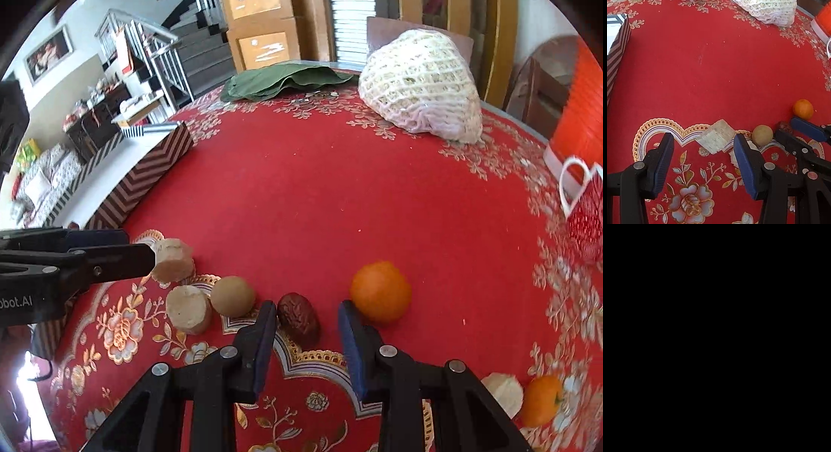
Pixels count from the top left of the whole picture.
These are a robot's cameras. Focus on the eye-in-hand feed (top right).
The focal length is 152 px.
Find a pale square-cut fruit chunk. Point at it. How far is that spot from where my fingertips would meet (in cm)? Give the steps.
Where the fingertips would meet: pixel (703, 141), depth ~ 13.1 cm
Pale square-cut fruit chunk: pixel (717, 136), depth ~ 12.9 cm
Ahead = object depth - fingertip depth = 12.9 - 13.1 = -0.2 cm
Right of the fingertips ~ 1.3 cm
Down from the fingertips ~ -0.4 cm
Straight-line distance = sqrt(ahead**2 + right**2 + down**2) = sqrt((-0.2)**2 + 1.3**2 + (-0.4)**2) = 1.4 cm
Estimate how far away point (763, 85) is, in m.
0.202
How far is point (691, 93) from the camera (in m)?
0.173
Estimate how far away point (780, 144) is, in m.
0.172
